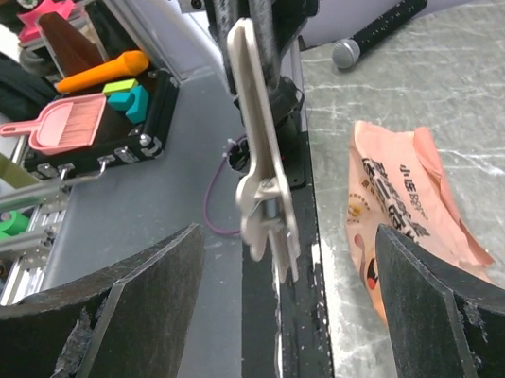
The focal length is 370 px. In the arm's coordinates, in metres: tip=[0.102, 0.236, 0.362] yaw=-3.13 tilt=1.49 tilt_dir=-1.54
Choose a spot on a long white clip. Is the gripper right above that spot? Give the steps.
Long white clip: at (264, 201)
Going straight down, the gripper lands at: (383, 372)
Error right in the picture ≈ -0.005 m
Error up in the picture ≈ 0.007 m
Picture right, in the arm's axes = (cos(yaw), sin(yaw)) = (cos(-3.13), sin(-3.13)) = (-1.000, -0.012)
Picture up, in the arm's axes = (-sin(yaw), cos(yaw)) = (0.012, -1.000)
Move = error right × picture right + error up × picture up = -0.005 × (-1.000, -0.012) + 0.007 × (0.012, -1.000) = (0.005, -0.007) m
Target = tip + move = (0.102, 0.236) + (0.005, -0.007) = (0.107, 0.229) m
Length of the move = √(0.005² + (-0.007)²) = 0.009 m
Lined up (within 0.02 m)? 0.009 < 0.02, so yes
